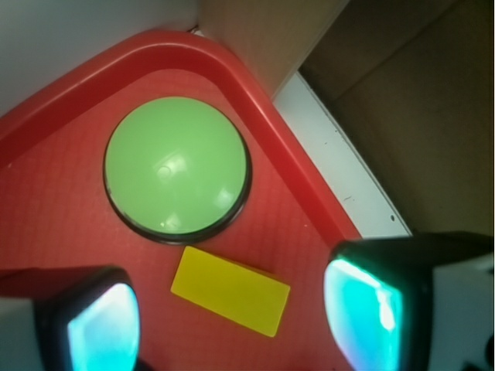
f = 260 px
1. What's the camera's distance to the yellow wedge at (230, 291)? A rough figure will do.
Around 14 cm.
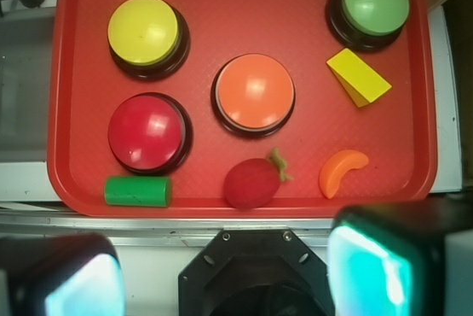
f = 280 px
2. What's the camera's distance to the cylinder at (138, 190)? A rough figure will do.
Around 26 cm.
